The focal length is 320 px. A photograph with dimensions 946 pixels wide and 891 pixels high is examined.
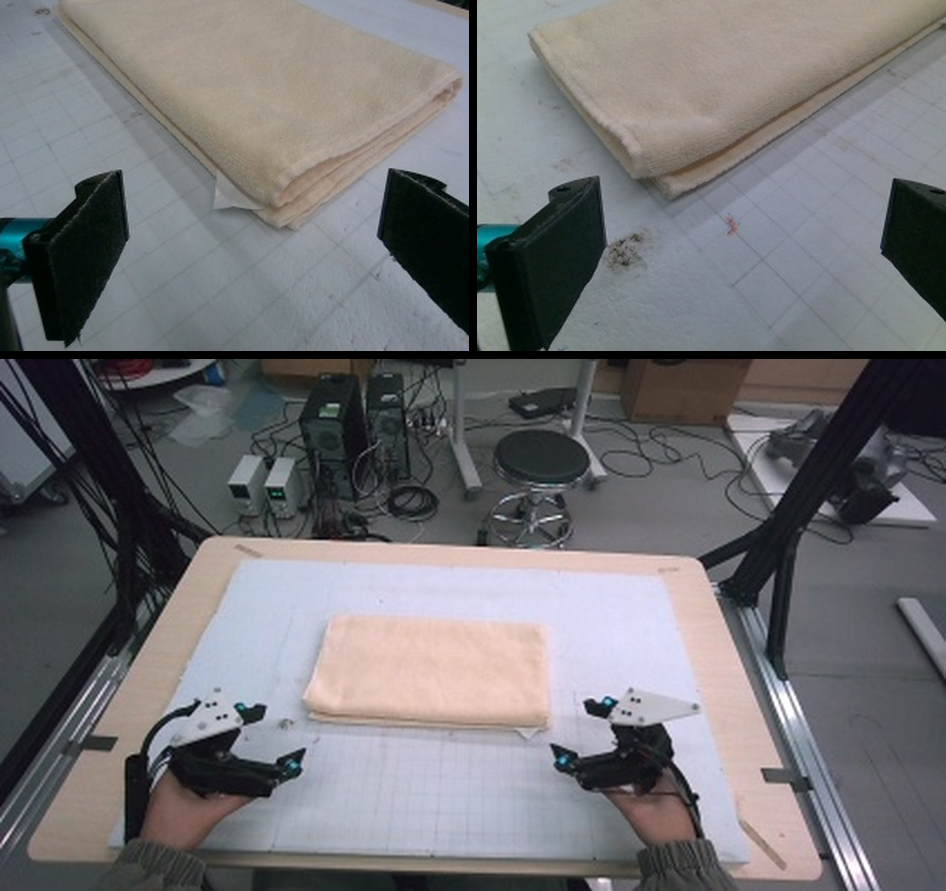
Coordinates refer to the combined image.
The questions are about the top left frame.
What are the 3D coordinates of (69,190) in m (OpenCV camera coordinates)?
(-0.099, 0.009, 0.187)

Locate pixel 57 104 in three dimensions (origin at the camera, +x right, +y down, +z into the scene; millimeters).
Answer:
(-137, -55, 240)

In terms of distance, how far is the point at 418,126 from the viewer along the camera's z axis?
22.4cm

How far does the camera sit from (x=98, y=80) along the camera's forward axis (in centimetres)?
26.1

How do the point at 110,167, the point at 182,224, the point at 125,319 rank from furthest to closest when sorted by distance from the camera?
the point at 110,167, the point at 182,224, the point at 125,319

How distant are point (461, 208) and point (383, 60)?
0.646 ft

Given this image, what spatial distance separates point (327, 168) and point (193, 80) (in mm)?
106

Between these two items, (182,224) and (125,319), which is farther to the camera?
(182,224)

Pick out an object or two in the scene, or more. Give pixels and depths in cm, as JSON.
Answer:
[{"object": "small white tag", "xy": [232, 196], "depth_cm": 17.7}]

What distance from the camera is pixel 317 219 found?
178mm

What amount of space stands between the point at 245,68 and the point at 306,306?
16.6cm

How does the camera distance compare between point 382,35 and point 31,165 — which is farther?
point 382,35

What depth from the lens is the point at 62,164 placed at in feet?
0.657

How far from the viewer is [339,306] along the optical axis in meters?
0.148

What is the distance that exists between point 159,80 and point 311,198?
0.125m

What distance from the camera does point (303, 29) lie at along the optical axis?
0.269 metres

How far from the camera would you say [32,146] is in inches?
8.29

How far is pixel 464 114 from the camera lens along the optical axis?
0.238 m
